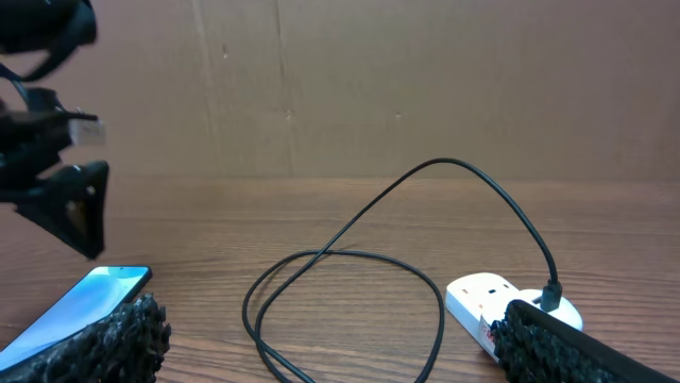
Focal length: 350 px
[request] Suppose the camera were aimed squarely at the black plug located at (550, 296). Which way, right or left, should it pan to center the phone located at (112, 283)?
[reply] Left
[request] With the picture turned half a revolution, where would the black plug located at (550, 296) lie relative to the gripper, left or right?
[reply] Left
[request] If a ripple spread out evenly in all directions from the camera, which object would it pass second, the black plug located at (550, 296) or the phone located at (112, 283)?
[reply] The phone
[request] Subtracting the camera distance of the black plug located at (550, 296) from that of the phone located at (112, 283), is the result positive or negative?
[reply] Positive
